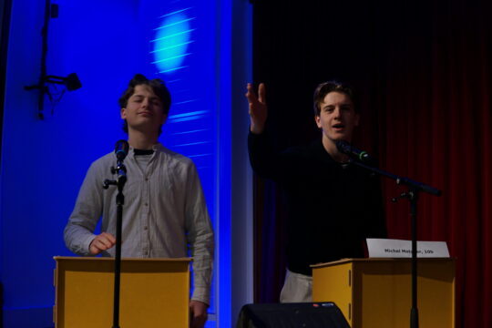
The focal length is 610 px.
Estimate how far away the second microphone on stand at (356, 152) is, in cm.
223.7
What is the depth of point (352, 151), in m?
2.212
